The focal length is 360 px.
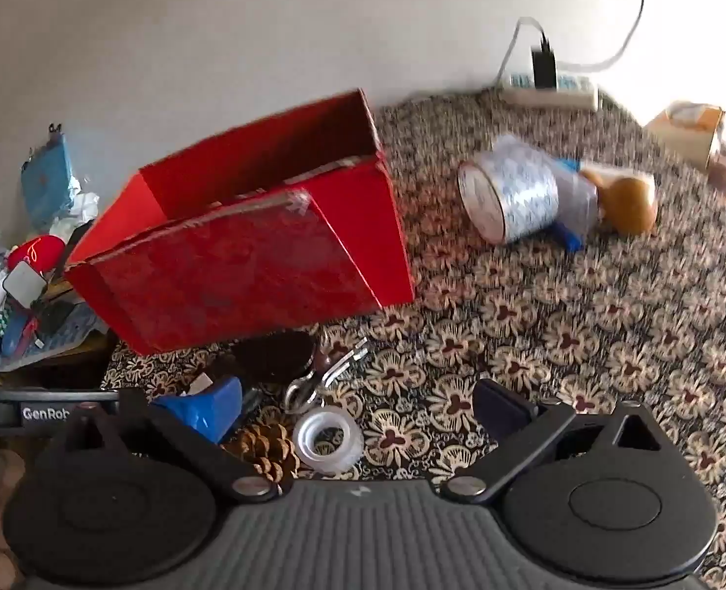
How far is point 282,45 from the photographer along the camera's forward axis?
1.819 ft

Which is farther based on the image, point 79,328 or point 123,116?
point 123,116

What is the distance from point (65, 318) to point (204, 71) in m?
0.527

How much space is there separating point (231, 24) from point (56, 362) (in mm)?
672

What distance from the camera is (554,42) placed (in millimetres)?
513

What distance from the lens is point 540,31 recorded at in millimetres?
504

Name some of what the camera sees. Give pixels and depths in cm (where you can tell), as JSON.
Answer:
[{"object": "wall", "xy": [698, 43]}, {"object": "tin", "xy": [511, 201], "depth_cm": 27.0}]

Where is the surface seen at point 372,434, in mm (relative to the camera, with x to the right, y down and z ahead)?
(6, 94, 235)

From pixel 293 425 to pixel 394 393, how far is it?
0.251 feet

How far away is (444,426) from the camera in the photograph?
22.6 centimetres

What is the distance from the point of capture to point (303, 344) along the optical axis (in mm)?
283

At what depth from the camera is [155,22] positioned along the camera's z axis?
48.2 cm

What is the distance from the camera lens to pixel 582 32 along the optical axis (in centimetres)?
48.6

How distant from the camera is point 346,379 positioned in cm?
26.9

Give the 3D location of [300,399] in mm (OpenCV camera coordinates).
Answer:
(-45, 75, 253)

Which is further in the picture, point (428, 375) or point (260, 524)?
point (428, 375)

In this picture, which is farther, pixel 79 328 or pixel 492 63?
pixel 492 63

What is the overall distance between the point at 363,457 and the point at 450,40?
0.679m
